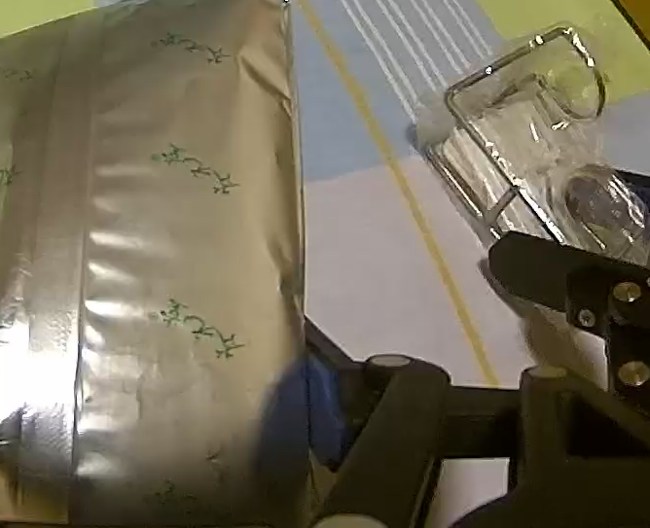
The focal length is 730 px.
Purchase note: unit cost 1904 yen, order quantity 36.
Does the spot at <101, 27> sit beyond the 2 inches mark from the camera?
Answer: yes
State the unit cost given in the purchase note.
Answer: The unit cost is 1904 yen.
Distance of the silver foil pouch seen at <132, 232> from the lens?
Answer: Roughly 4.6 inches from the viewpoint.
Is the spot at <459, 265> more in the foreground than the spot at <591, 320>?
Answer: no
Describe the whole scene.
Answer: A large shiny foil pack with small green printed designs lies on the left, with part of a black gripper near it. At the upper right is a clear plastic package. They rest on a cloth with pale, blue and yellow-green areas, a yellow stripe and some thin white lines.
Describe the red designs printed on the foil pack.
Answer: They're green, not red: small, branching designs.
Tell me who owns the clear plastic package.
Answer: Can't tell from the photo.
